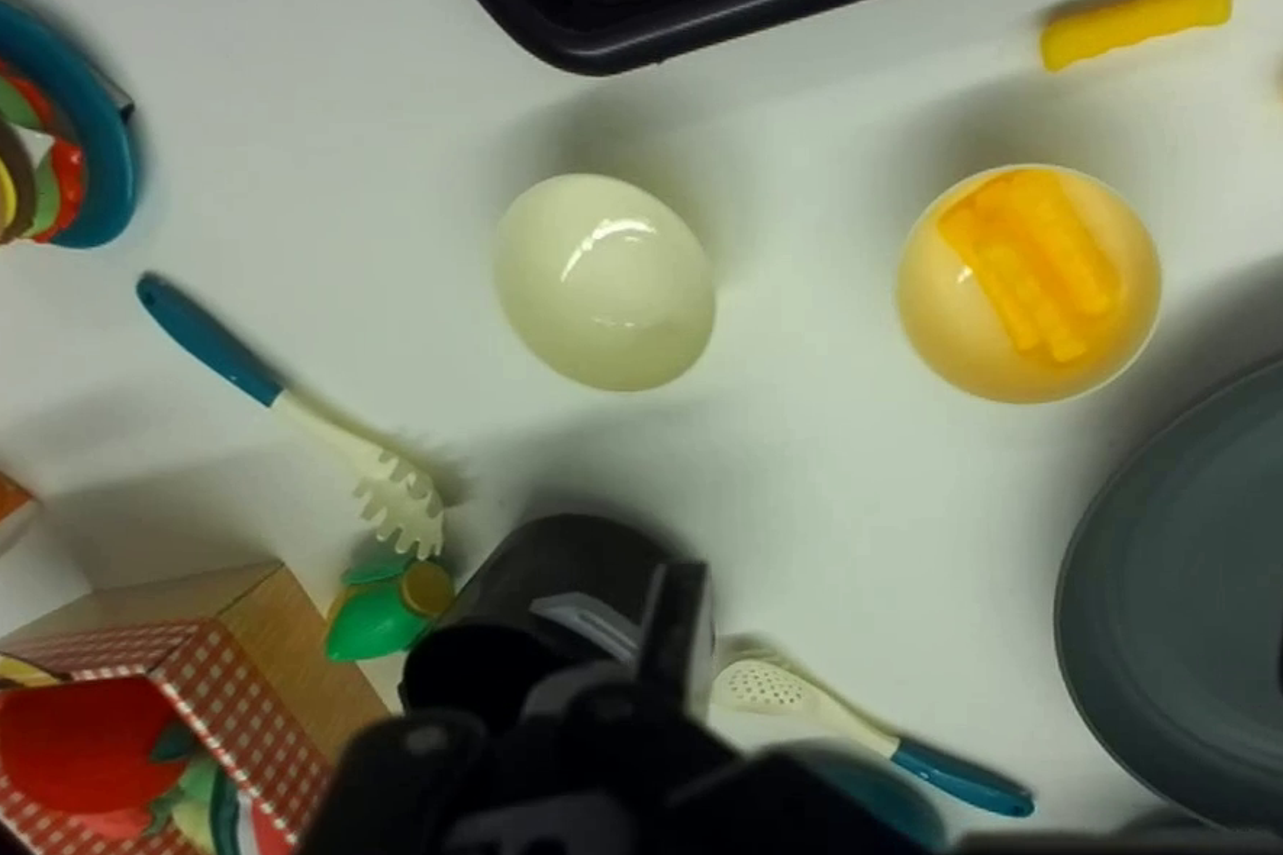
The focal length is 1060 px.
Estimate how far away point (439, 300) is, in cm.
42.4
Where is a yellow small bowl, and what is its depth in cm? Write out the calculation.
Position in the image: (934, 336)
Endpoints: (896, 284), (1159, 284)
Apparent size = 1159 - 896 = 263 px
Physical size: about 8.1 cm
Distance = focal length * physical size / apparent size = 1060 * 8.1 / 263 = 32.6 cm
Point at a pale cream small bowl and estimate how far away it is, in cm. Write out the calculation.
Position in the image: (606, 293)
Endpoints: (495, 283), (713, 283)
Apparent size = 713 - 495 = 218 px
Physical size: about 8.0 cm
Distance = focal length * physical size / apparent size = 1060 * 8.0 / 218 = 38.9 cm
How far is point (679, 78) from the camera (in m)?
0.353
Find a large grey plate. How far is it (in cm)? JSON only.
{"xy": [1231, 518], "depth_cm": 39.6}
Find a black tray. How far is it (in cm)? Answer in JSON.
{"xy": [724, 10], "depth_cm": 30.8}
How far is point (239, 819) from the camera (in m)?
0.538
